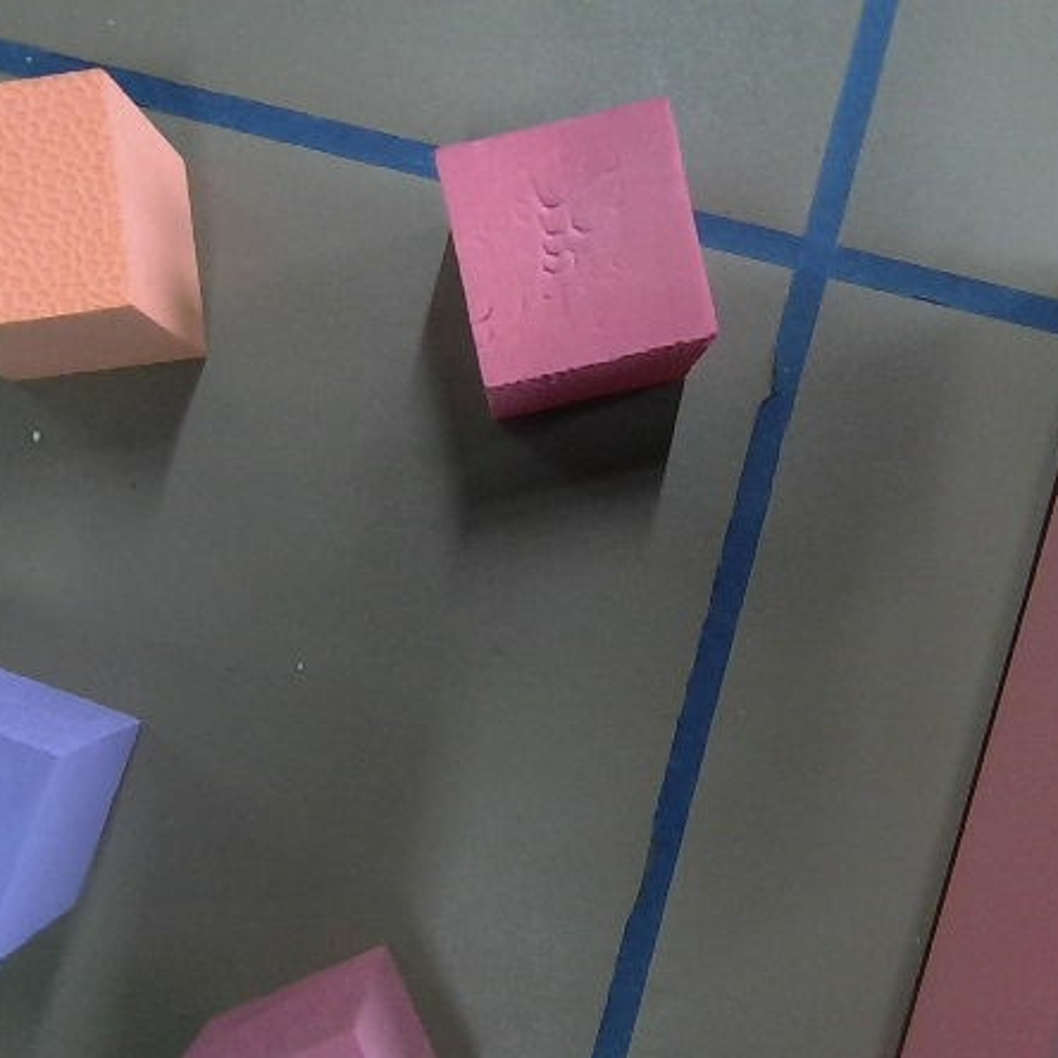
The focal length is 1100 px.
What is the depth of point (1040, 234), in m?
0.329
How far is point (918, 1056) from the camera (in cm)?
31.5
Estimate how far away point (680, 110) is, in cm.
33.1
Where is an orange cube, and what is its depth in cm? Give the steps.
Position in the image: (32, 191)
Opposite edges: (20, 81), (56, 374)
Size in the image = sqrt((56 - 20)**2 + (374 - 81)**2) = 295 px
True size ~ 8.0 cm
Depth = focal length * true size / size in the image = 1100 * 8.0 / 295 = 29.8 cm
